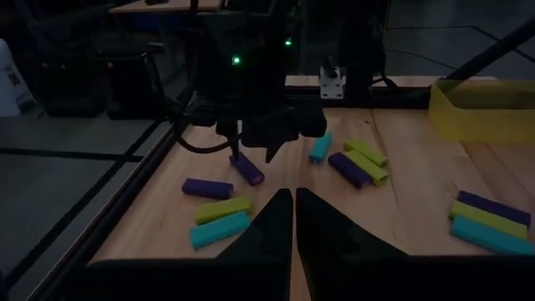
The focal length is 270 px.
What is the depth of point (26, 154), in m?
2.015
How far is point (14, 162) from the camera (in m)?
1.935
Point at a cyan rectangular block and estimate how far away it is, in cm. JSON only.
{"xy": [469, 230], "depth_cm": 31.7}
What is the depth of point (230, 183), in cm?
40.5
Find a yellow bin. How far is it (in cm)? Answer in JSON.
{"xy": [481, 111], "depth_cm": 43.3}
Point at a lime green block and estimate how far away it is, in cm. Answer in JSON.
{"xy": [211, 211], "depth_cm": 36.3}
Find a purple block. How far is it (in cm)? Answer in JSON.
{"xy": [218, 191], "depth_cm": 39.5}
